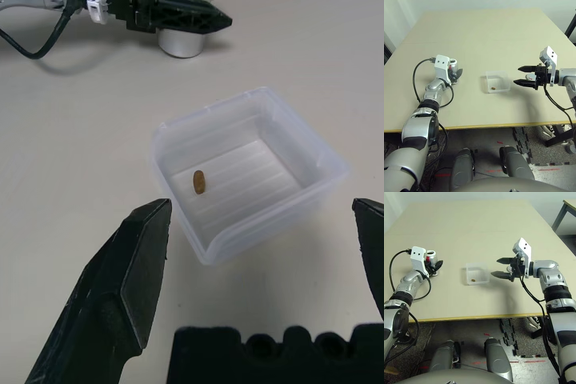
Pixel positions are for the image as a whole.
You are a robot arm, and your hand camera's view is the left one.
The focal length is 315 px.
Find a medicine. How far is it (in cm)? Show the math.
Pixel: (199, 181)
Edges: (197, 170), (200, 193)
Apparent size = sqrt((200 - 197)**2 + (193 - 170)**2) = 23 px
Actual size ~ 1.8 cm
Depth = focal length * actual size / apparent size = 315 * 1.8 / 23 = 24.7 cm
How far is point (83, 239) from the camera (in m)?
0.233
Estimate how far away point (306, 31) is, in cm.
41.8
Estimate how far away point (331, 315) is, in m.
0.195
